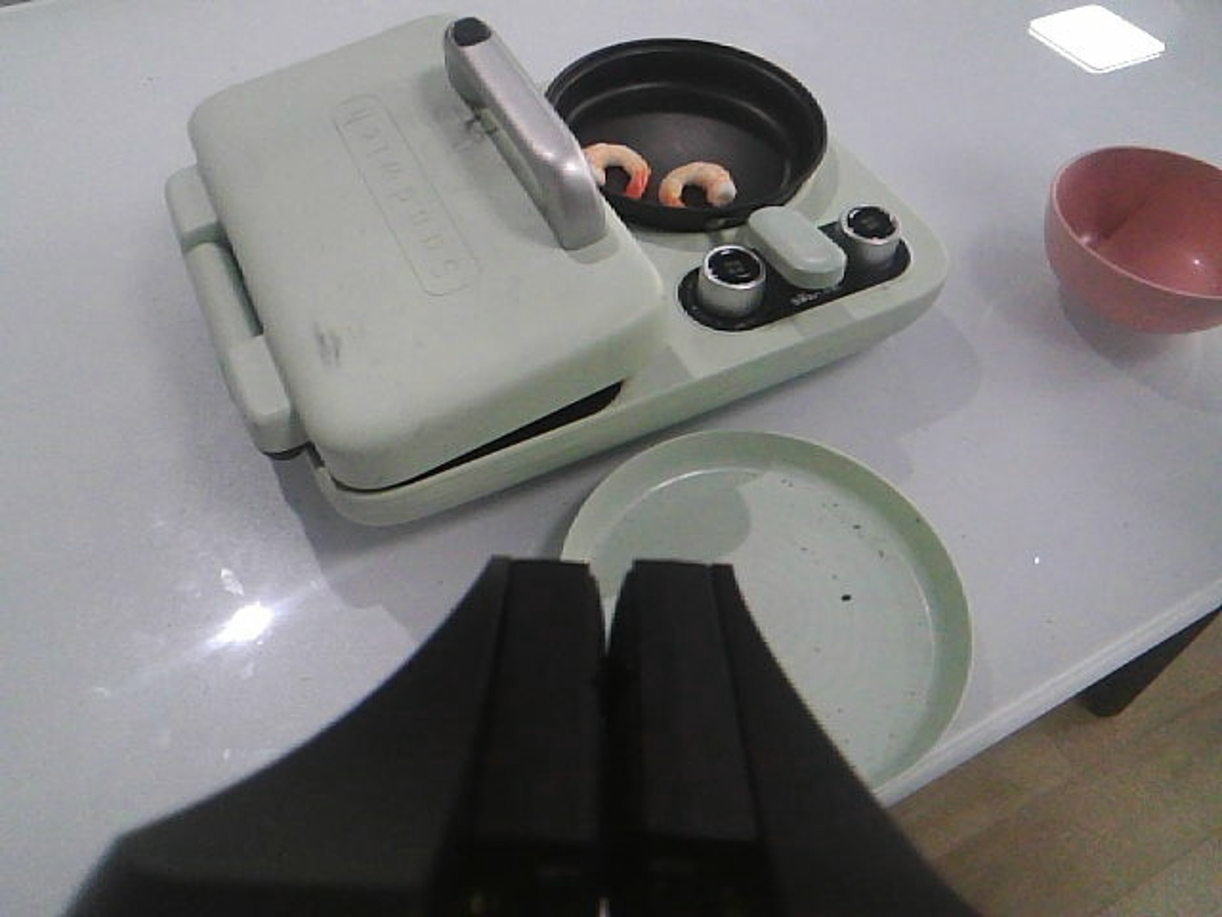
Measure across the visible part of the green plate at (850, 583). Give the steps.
Actual size: about 18.2 cm
Opposite edges: (626, 462), (962, 691)
Size in the image = sqrt((962 - 626)^2 + (691 - 462)^2) = 407 px
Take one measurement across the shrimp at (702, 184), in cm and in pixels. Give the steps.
Actual size: about 4.1 cm
Opposite edges: (661, 184), (734, 184)
Size in the image = 734 - 661 = 73 px
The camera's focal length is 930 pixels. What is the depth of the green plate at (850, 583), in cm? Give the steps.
Depth = focal length * actual size / size in the image = 930 * 18.2 / 407 = 41.6 cm
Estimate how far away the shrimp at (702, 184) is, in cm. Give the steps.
Depth = focal length * actual size / size in the image = 930 * 4.1 / 73 = 52.2 cm
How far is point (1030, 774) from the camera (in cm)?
110.2
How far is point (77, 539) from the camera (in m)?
0.45
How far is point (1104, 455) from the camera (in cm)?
50.5
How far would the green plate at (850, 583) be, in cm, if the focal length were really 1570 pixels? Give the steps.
Depth = focal length * actual size / size in the image = 1570 * 18.2 / 407 = 70.2 cm
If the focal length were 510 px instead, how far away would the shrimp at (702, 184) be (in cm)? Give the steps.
Depth = focal length * actual size / size in the image = 510 * 4.1 / 73 = 28.6 cm
